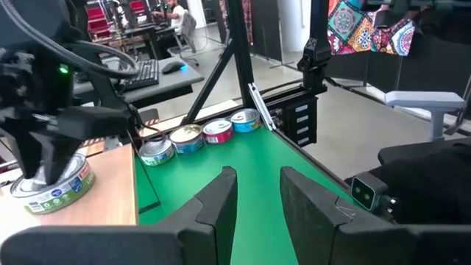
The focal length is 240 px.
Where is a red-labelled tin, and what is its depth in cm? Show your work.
Location: (218, 132)
Edge pixels: (203, 131), (232, 131)
Span in the image = 232 − 203 = 29 px
Real span ≈ 8.0 cm
Depth = focal length × real span / span in the image = 240 × 8.0 / 29 = 66.2 cm
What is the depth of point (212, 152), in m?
0.604
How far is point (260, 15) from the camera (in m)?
3.949
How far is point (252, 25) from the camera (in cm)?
424.1
